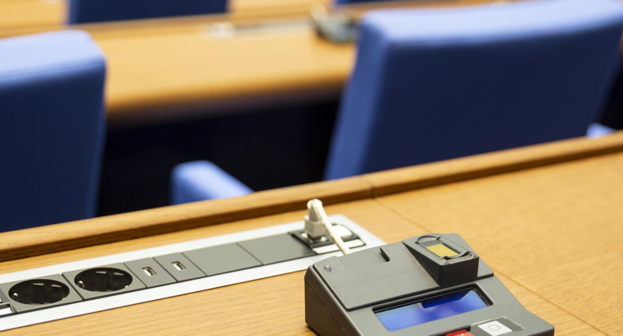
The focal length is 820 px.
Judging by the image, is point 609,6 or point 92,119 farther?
point 609,6

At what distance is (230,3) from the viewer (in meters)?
2.22

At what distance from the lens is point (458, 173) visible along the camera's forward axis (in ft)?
2.42

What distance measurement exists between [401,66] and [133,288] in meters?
0.48

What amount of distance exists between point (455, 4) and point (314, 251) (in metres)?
1.45

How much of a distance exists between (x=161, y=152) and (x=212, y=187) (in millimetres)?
427

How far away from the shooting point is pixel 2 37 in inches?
57.4

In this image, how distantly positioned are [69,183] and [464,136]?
493mm

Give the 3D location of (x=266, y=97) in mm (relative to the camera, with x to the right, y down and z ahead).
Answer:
(-70, -108, 1249)

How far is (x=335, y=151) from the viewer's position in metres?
1.08

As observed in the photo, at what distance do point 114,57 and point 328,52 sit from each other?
0.37 m

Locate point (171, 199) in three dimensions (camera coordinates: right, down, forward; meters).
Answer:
(-0.21, 0.05, 1.22)

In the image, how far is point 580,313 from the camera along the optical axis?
535mm

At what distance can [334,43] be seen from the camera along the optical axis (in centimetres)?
148

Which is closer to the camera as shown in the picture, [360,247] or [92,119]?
[360,247]

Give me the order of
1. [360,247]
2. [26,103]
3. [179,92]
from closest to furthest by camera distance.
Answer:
[360,247] → [26,103] → [179,92]

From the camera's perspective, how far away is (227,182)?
108 centimetres

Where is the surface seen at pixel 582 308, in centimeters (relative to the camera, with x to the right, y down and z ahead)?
(18, 9, 54)

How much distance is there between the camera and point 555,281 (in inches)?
22.6

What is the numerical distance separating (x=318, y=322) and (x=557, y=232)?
25 cm

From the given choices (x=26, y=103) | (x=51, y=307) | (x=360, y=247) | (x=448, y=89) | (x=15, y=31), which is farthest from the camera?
(x=15, y=31)

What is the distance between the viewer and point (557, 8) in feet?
3.41

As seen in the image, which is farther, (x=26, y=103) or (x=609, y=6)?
(x=609, y=6)
